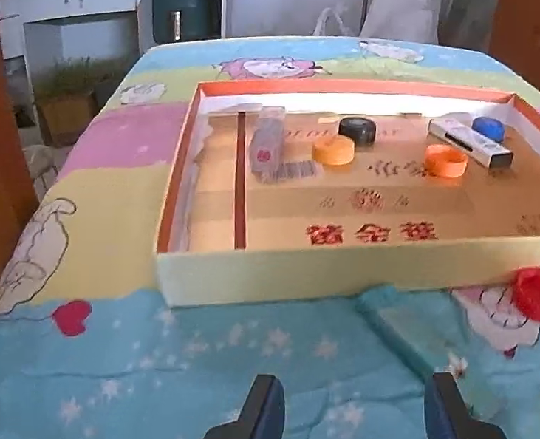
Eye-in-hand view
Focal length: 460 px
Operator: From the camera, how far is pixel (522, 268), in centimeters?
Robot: 21.2 cm
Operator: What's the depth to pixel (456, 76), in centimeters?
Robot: 53.1 cm
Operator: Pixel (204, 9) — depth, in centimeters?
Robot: 163.8 cm
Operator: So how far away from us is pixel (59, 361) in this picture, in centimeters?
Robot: 18.4 cm
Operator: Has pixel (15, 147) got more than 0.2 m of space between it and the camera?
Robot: yes
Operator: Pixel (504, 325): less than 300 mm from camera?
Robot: yes
